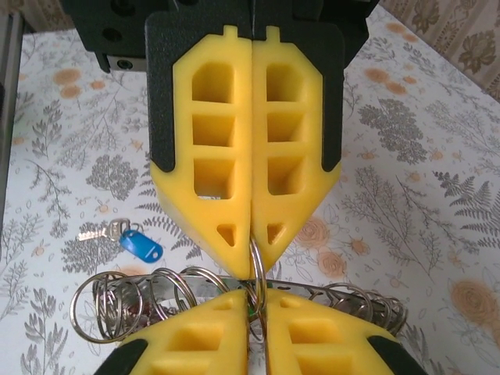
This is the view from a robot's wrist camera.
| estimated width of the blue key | 0.8 in |
